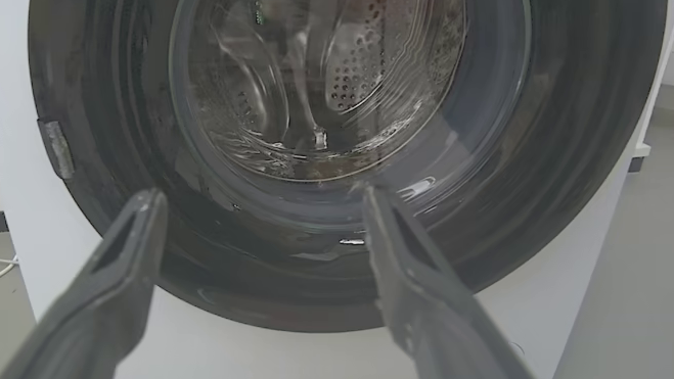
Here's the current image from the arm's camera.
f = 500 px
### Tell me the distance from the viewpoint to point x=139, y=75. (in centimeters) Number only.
39

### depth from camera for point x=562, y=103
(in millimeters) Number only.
472

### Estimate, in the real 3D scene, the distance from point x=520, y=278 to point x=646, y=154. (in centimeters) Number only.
101

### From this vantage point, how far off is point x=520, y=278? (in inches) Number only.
24

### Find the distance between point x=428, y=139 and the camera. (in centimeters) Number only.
54

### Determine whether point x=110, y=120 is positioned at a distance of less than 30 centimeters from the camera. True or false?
false

